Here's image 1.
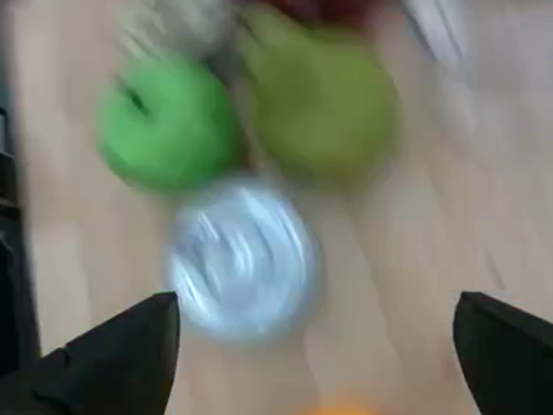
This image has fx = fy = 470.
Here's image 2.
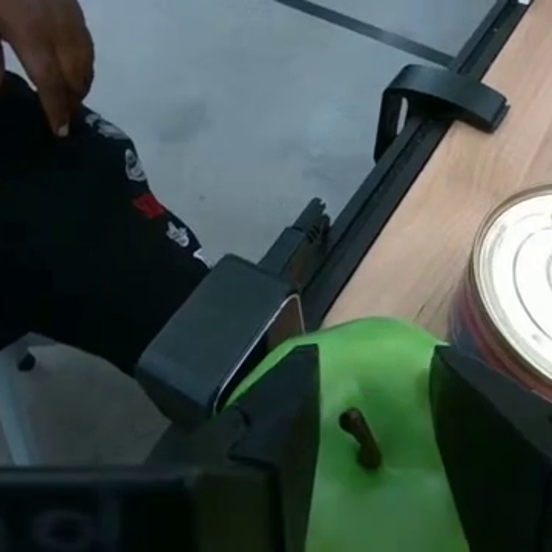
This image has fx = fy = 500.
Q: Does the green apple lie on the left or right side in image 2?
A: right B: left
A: A
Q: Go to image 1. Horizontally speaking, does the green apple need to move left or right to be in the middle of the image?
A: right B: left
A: A
